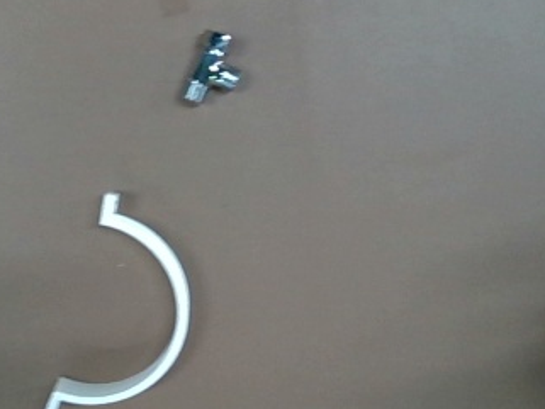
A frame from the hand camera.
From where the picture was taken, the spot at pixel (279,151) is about 0.551 metres away.
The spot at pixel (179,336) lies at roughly 0.547 metres from the camera.
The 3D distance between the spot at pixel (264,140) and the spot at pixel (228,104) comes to 0.042 metres.
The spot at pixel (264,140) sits 0.548 metres from the camera.
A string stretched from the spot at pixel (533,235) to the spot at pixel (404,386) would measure 0.166 metres.
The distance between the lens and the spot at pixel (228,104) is 0.540 metres.
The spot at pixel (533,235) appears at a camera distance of 0.585 metres.
